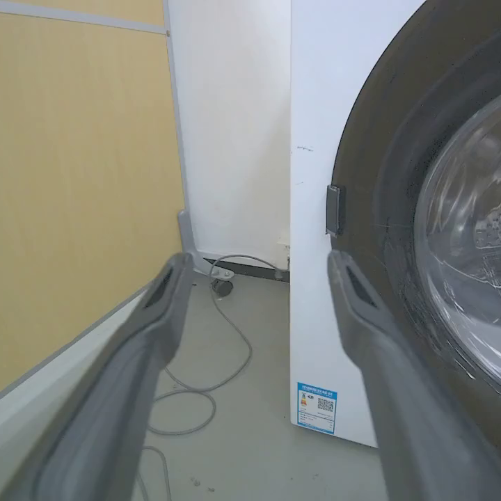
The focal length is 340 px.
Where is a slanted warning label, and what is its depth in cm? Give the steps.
Position in the image: (317, 401)
Endpoints: (297, 406), (336, 410)
Span in the image = √((336 − 297)² + (410 − 406)²) = 39 px
Physical span ≈ 6.9 cm
Depth = focal length × physical span ÷ span in the image = 340 × 6.9 ÷ 39 = 60.2 cm
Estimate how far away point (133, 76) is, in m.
0.83
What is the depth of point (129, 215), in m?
0.90
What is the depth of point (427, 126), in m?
0.35
